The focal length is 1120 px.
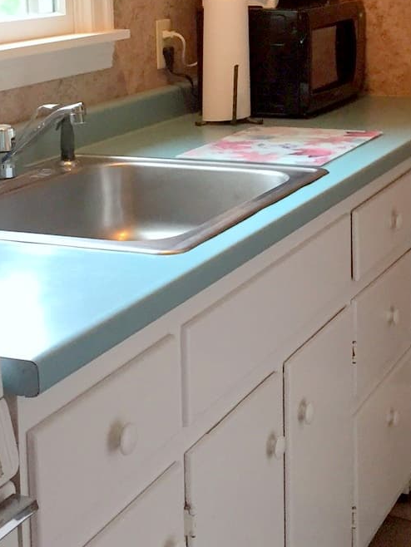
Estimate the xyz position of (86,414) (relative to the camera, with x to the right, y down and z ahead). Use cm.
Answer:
(-14, 16, 133)

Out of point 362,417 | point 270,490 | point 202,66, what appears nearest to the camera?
point 270,490

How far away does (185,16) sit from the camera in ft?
9.30

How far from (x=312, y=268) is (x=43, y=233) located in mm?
481

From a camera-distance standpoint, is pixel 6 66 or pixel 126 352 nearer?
pixel 126 352

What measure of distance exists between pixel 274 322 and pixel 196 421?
0.93 feet

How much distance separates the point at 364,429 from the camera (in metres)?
2.30

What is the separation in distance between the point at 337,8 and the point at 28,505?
6.07ft

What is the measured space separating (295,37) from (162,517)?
1411 millimetres

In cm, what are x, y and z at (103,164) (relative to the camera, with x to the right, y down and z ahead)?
(-20, -22, 221)

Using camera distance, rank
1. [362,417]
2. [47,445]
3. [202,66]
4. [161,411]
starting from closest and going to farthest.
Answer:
[47,445] → [161,411] → [362,417] → [202,66]

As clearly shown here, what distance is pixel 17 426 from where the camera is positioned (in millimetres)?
1213

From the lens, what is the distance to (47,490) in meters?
1.27

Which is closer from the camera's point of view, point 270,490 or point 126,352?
point 126,352

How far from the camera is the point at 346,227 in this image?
211cm

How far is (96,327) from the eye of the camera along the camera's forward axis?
4.21 ft

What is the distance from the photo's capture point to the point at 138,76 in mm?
2658

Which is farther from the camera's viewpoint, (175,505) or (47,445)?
(175,505)

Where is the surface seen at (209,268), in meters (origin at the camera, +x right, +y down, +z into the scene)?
(0.01, -0.01, 1.53)

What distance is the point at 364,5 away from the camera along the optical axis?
2.99 metres

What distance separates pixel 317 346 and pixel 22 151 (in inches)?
26.0

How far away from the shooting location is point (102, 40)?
8.01ft

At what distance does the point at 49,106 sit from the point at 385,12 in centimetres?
126
